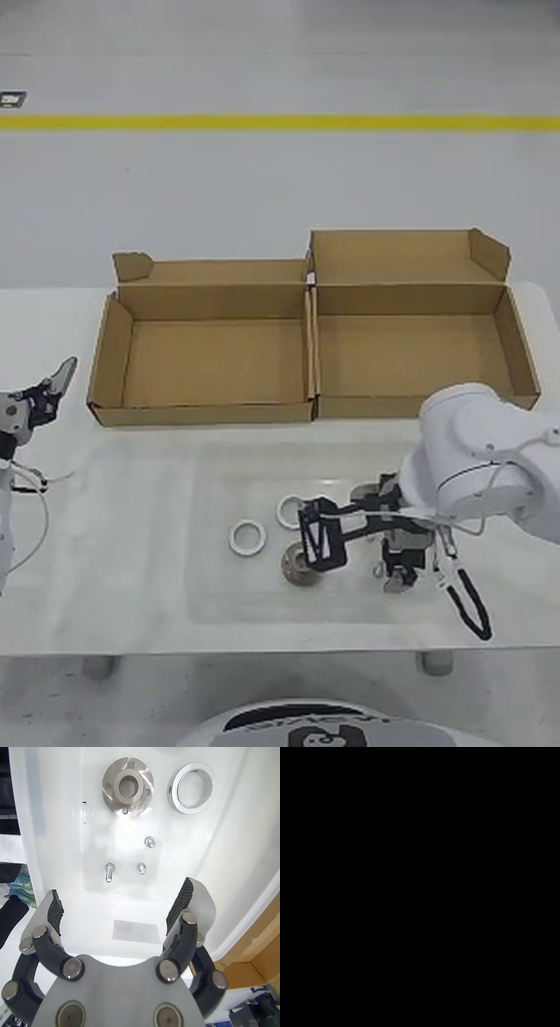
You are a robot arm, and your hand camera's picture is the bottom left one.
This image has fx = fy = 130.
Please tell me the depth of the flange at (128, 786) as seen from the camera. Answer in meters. approx. 0.120m
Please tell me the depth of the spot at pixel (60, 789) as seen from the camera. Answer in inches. approx. 4.9in
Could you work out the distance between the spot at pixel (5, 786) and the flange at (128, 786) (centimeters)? approx. 58.1cm
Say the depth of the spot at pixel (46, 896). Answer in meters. approx. 0.094m
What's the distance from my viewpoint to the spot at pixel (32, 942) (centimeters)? approx. 6.7cm
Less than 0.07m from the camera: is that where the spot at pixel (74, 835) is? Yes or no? no
